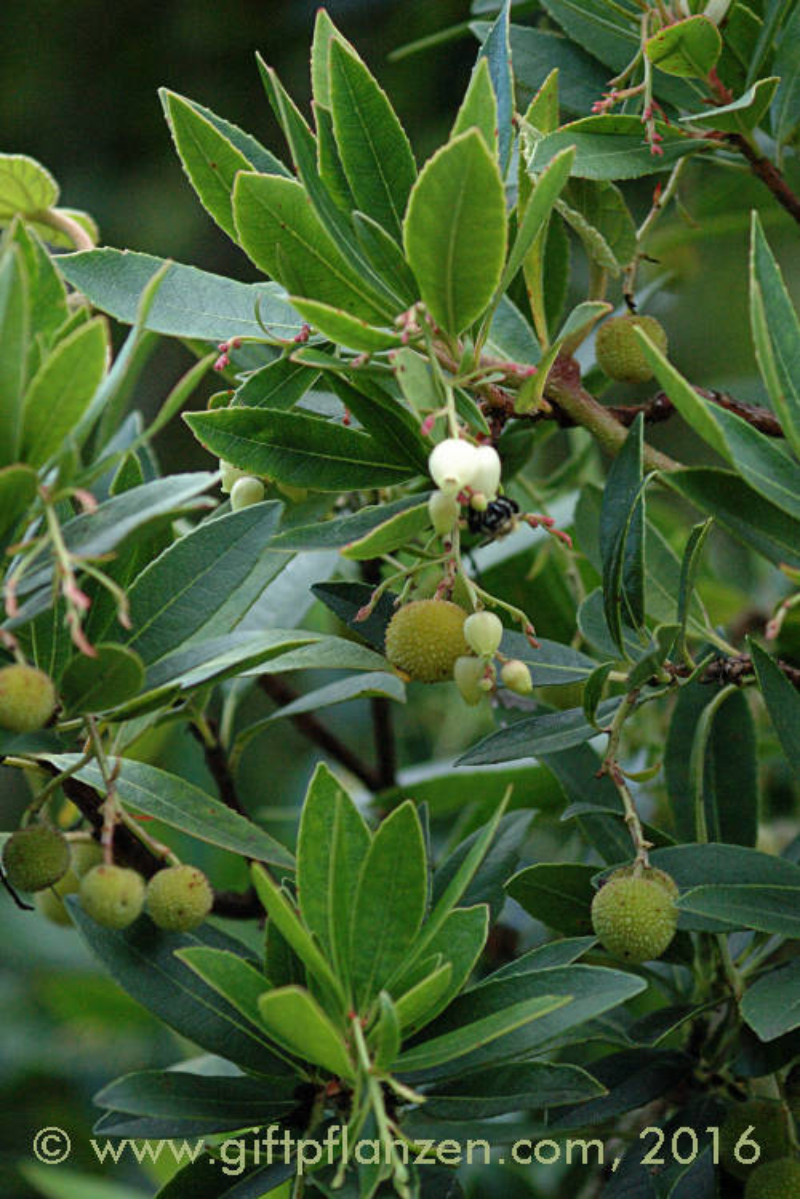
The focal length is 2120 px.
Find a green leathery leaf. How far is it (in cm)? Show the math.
Pixel: (184, 808)
Edge pixels: (53, 756), (293, 862)
Size in pixels = sqrt((293 - 53)^2 + (862 - 756)^2) = 262 px
Real size ≈ 4.5 cm
Distance from the camera = focal length * real size / size in pixels = 2120 * 4.5 / 262 = 36.4 cm
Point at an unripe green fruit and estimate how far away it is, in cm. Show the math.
Pixel: (634, 916)
Edge pixels: (612, 875), (656, 956)
Size in pixels = sqrt((656 - 612)^2 + (956 - 875)^2) = 92 px
Real size ≈ 1.6 cm
Distance from the camera = focal length * real size / size in pixels = 2120 * 1.6 / 92 = 36.9 cm
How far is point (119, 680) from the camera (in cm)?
32.8
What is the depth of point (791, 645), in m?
0.441
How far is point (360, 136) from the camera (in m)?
0.351
